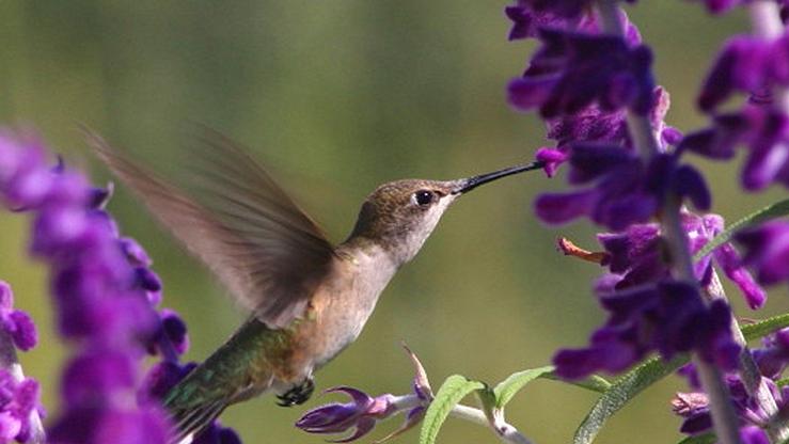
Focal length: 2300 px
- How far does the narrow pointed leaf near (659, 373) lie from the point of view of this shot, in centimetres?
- approx. 40.8 cm
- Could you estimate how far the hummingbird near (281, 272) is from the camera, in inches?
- approx. 19.5 in
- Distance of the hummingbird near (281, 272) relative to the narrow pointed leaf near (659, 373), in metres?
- approx. 0.117 m
